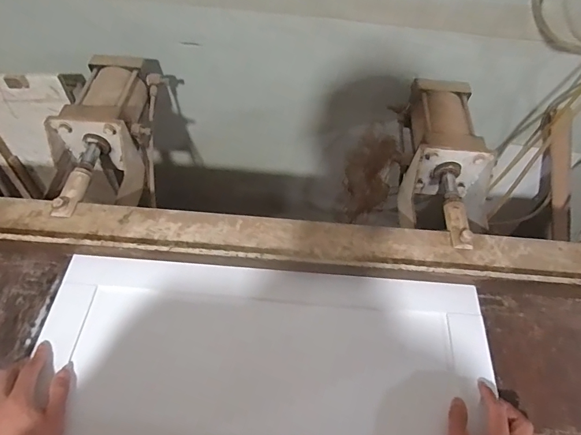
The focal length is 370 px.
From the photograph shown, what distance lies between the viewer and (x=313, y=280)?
2.128 ft

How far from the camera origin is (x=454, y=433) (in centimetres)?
47.8

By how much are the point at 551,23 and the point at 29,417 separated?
1.01m

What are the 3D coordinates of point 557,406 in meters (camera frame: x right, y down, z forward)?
(0.381, 0.270, 0.534)

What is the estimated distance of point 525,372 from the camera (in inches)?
22.07

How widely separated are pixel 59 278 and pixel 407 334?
0.57 m

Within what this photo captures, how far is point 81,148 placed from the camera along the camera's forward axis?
728 mm

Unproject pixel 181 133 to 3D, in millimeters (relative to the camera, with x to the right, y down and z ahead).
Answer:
(-331, -254, 1131)

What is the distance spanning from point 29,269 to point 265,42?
677 millimetres

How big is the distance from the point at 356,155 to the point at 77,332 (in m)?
0.83

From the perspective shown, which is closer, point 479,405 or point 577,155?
point 479,405

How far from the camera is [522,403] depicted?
21.38 inches

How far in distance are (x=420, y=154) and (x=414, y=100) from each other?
0.17 m

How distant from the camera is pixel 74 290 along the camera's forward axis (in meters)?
0.58

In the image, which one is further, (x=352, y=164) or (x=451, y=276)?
(x=352, y=164)

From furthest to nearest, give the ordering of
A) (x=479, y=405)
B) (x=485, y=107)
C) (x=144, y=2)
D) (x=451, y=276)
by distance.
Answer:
(x=485, y=107)
(x=144, y=2)
(x=451, y=276)
(x=479, y=405)

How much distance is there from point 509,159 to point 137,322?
0.97 meters

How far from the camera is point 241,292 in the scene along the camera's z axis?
2.068 feet

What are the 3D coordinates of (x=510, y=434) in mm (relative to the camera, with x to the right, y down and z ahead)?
(276, 272, 468)

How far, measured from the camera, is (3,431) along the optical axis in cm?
44.2

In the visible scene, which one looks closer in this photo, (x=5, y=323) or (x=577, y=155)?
(x=5, y=323)

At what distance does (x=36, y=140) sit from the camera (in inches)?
37.24

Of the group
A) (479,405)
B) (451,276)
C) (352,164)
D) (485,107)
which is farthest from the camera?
(352,164)
